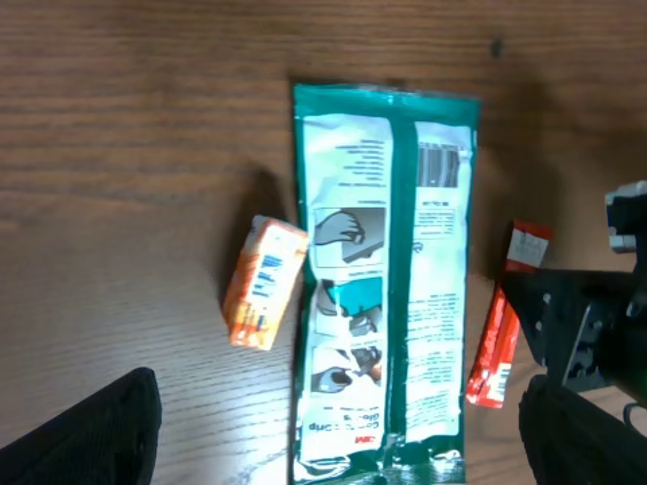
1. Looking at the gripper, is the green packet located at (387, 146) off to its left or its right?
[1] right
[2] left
[1]
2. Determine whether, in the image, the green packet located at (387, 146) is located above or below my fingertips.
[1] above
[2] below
[1]
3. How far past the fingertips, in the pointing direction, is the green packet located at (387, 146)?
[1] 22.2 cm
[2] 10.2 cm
[1]
